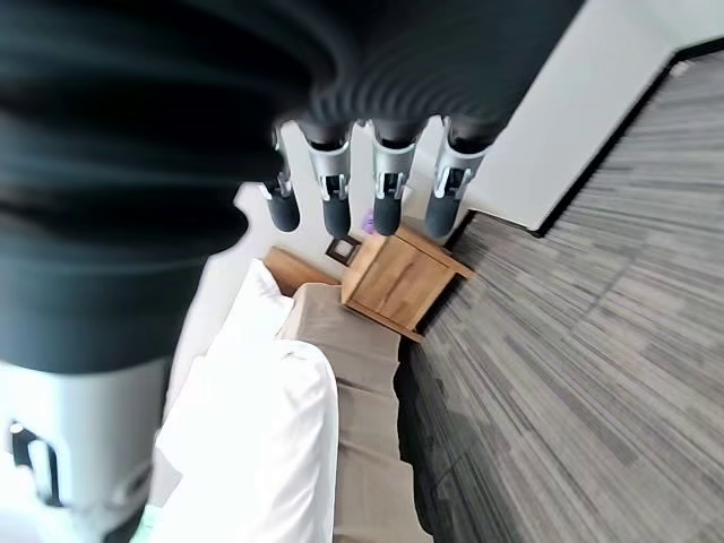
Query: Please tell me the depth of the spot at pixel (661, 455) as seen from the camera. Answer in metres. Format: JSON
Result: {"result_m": 0.594}
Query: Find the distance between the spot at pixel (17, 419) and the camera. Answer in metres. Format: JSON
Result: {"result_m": 0.069}
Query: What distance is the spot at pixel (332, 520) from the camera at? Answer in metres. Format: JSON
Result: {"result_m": 0.593}
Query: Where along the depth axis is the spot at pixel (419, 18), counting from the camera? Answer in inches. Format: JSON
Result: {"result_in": 2.4}
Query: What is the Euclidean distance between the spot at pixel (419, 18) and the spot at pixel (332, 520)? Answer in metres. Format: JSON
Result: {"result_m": 0.685}
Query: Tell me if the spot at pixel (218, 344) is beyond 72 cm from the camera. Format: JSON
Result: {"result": true}
